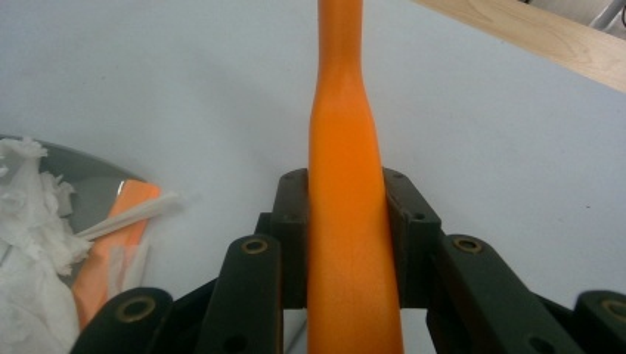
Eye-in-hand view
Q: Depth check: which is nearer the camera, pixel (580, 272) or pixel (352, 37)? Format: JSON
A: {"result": "pixel (352, 37)"}
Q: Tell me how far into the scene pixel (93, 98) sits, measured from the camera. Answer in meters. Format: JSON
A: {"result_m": 0.202}
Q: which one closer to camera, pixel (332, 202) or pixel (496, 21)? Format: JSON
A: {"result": "pixel (332, 202)"}
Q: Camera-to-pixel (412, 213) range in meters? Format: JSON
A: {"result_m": 0.078}
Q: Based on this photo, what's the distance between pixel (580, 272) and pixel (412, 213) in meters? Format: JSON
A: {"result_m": 0.127}
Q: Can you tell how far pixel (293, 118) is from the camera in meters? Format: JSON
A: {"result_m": 0.194}
